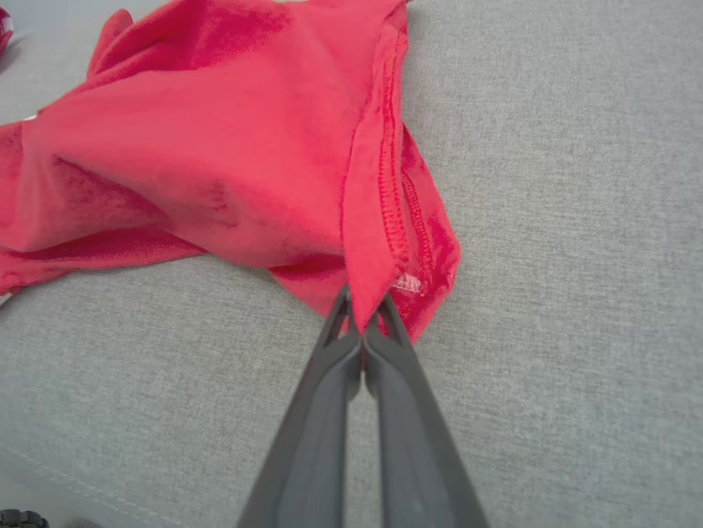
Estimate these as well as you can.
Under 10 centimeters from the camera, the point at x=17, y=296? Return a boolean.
false
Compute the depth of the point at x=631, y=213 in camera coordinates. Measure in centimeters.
16.1 centimeters, roughly.
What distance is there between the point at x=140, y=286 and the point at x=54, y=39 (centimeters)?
Estimated: 41.2 centimeters.
